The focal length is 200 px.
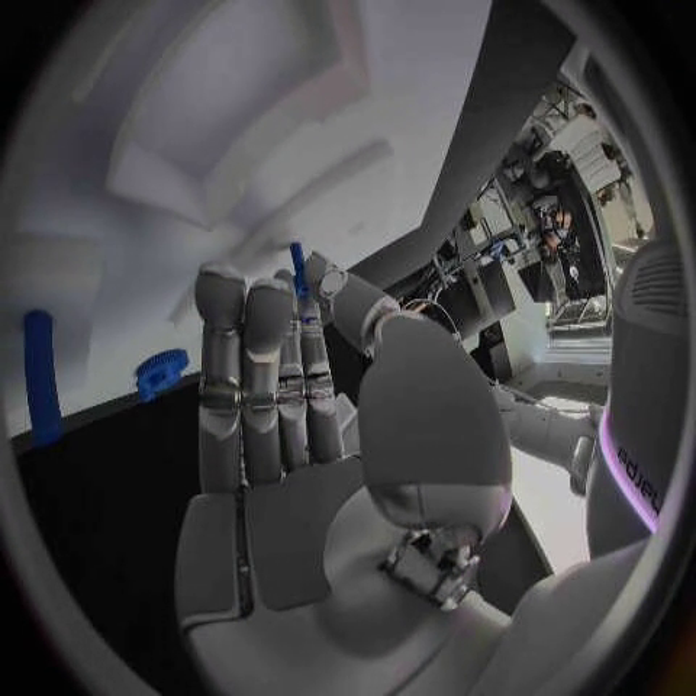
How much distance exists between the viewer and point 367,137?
77 millimetres

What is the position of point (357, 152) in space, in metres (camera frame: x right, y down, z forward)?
(0.008, -0.083, 0.085)

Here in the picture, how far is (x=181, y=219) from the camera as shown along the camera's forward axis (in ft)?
0.203

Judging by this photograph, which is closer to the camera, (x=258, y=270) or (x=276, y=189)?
(x=276, y=189)

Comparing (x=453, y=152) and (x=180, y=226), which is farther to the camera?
(x=453, y=152)

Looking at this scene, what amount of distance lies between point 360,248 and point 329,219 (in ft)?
0.280

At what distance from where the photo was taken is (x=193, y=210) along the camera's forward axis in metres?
0.063

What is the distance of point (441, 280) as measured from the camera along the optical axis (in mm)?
1070

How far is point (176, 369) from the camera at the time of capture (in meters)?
0.168

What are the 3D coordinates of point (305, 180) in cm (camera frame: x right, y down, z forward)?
(-1.9, -7.0, 8.6)

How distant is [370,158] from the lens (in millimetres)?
92

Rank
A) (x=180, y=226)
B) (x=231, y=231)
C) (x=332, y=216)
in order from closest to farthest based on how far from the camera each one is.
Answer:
(x=180, y=226) → (x=231, y=231) → (x=332, y=216)

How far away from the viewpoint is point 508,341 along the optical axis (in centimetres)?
268.6

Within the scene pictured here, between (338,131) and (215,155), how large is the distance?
0.054 m

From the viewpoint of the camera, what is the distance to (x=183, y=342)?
0.166 meters

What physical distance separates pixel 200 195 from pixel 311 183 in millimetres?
56

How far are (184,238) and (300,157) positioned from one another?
64 millimetres

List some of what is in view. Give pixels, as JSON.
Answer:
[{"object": "long blue bar", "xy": [42, 374]}, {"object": "slim blue pin", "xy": [297, 271]}]
